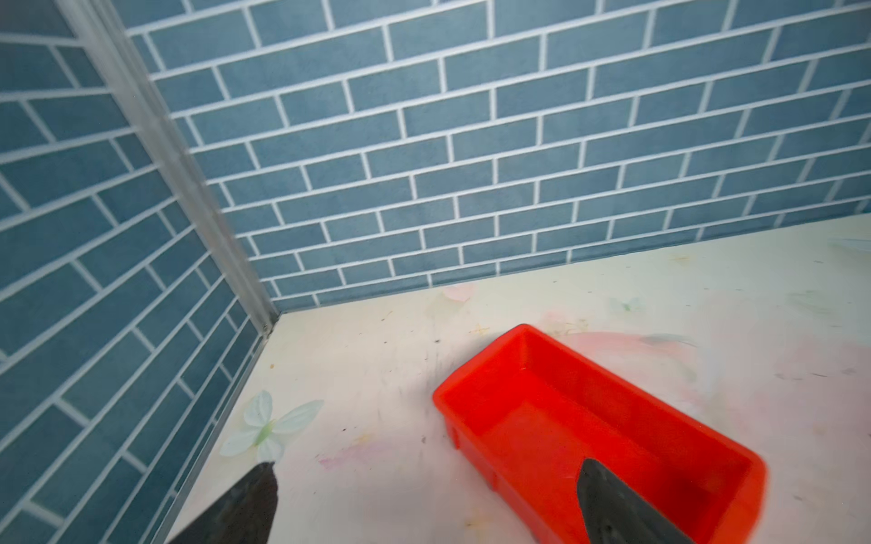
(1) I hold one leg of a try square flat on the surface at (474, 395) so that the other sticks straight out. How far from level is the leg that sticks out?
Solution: 3°
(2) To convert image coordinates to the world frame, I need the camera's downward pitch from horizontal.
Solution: 31°
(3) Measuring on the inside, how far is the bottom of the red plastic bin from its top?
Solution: 57 mm
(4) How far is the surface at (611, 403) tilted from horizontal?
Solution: 86°
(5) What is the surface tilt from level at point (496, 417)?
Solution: 5°
